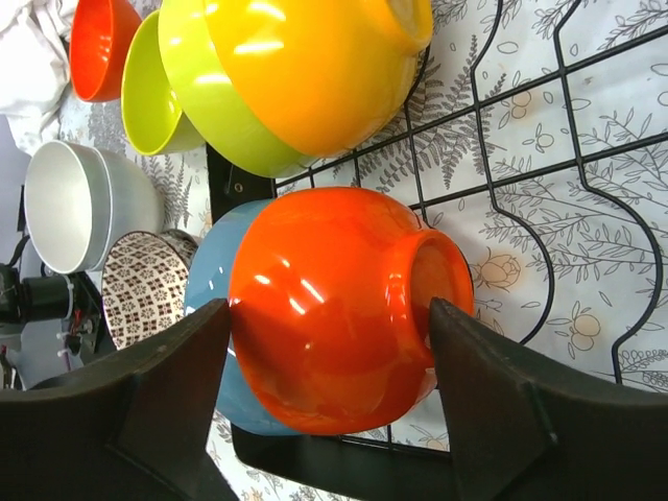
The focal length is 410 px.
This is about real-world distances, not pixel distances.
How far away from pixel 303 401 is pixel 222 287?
0.050 metres

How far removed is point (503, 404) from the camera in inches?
3.28

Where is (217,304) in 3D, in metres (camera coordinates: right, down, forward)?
(-0.038, 0.016, 0.135)

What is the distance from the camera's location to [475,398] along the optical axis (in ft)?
0.330

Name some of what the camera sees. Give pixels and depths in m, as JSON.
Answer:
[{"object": "rack", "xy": [528, 174], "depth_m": 0.191}, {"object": "orange bowl", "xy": [325, 303], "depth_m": 0.127}, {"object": "blue bowl", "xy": [210, 261], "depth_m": 0.156}]

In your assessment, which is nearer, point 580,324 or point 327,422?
point 327,422

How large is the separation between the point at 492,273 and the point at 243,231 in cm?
12.5

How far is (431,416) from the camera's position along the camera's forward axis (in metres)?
0.227

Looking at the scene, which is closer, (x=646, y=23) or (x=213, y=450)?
(x=646, y=23)

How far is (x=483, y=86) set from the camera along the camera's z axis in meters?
0.206

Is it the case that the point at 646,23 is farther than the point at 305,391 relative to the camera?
Yes

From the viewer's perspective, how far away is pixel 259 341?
13.4 cm

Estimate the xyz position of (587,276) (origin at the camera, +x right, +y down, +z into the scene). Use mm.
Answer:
(111, 9, 178)

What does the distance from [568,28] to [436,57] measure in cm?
6.4

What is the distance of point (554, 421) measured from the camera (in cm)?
6.4

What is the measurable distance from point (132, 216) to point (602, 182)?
1.157ft

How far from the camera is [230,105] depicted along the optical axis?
174 millimetres

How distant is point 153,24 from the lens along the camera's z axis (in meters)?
0.329
